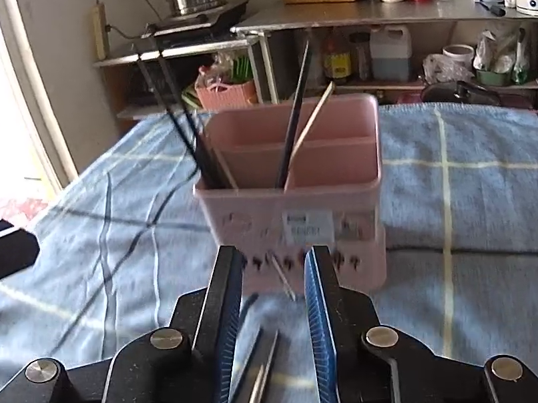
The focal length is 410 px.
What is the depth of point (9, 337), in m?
0.34
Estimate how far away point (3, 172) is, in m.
2.50
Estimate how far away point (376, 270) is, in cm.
33.1
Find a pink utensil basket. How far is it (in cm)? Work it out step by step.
Pixel: (330, 203)
Edges: (199, 202), (380, 192)
Size in pixels = √((380 − 199)² + (202 − 192)²) = 181 px
Real size ≈ 14.0 cm
Depth = focal length × real size / size in pixels = 410 × 14.0 / 181 = 31.7 cm
